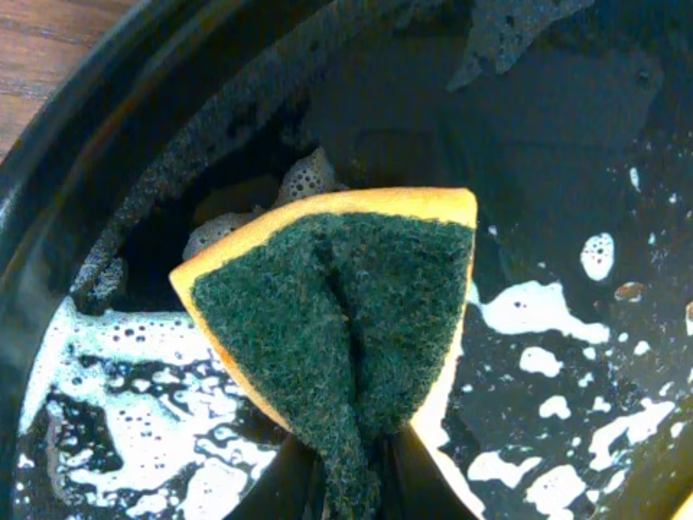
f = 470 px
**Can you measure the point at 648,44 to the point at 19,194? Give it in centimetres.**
Roughly 13.6 cm.

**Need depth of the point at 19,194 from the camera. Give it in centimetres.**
Around 7.5 cm.

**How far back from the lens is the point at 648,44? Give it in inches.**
The camera is 4.3 in from the point at 648,44.

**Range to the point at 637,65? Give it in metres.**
Roughly 0.111 m.

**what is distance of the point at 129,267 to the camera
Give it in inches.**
About 3.7 in.

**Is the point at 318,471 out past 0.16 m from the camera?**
No

